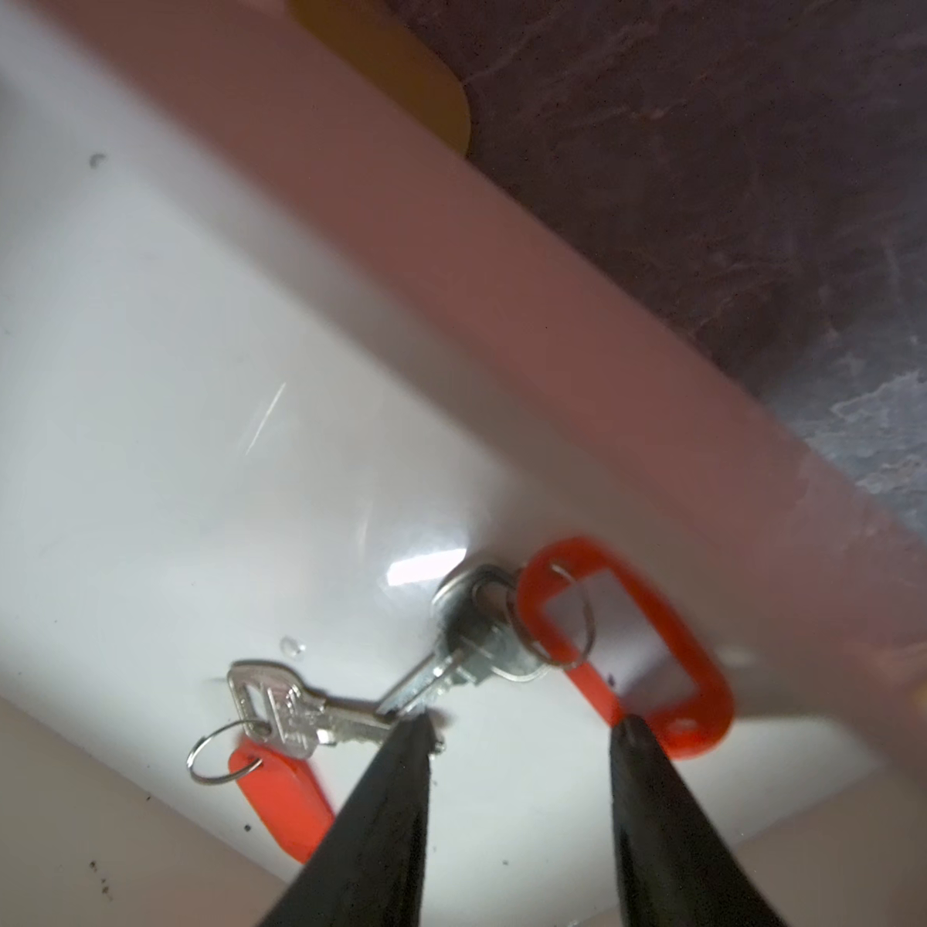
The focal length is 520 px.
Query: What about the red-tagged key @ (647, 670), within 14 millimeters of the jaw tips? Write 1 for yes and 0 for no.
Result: 0
